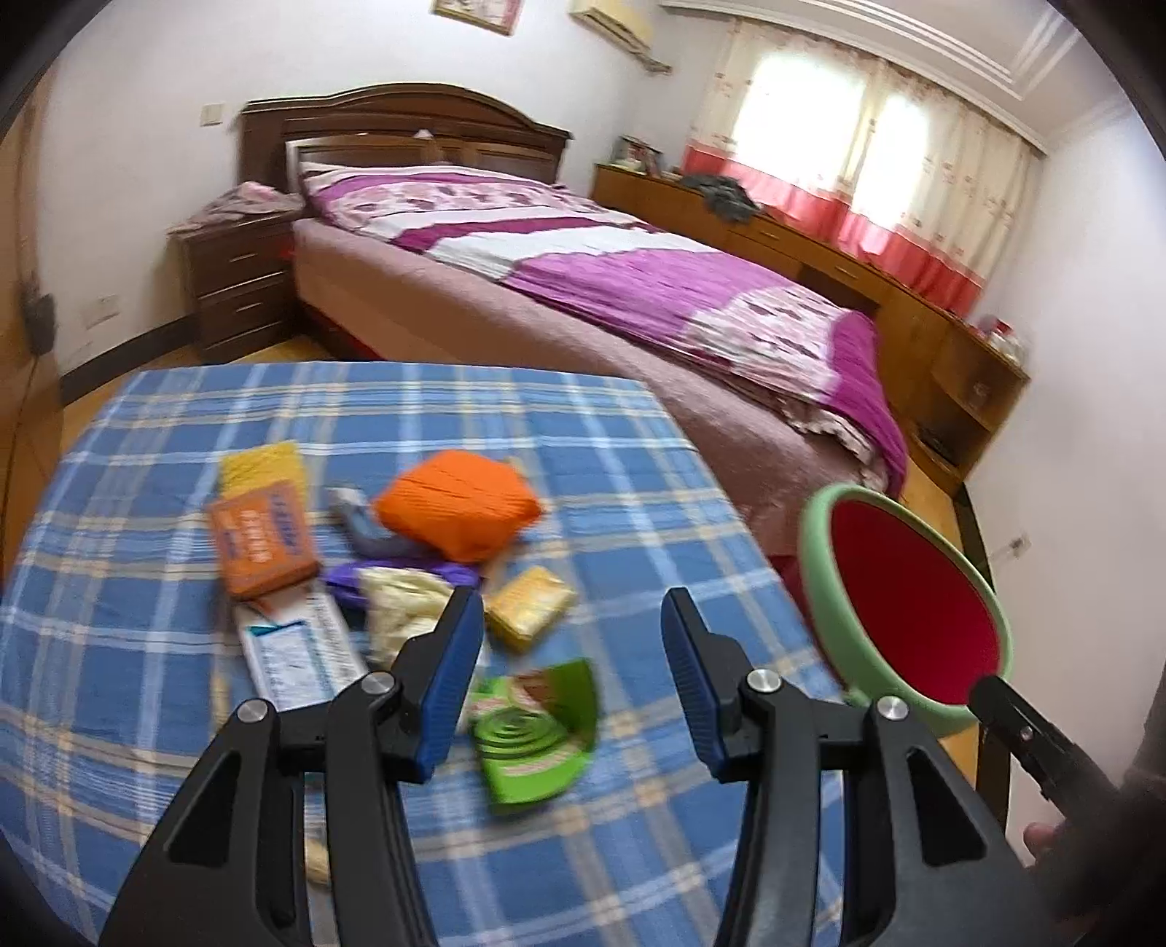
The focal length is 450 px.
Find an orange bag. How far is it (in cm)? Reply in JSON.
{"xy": [460, 503], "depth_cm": 21.5}
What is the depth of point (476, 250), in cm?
100.5
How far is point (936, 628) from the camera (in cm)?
33.5
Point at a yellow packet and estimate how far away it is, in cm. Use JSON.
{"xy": [529, 605], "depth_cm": 21.5}
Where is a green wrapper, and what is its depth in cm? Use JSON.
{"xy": [536, 729], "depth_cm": 17.5}
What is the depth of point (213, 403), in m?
0.28
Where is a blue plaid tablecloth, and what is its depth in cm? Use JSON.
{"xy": [598, 452], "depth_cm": 35.7}
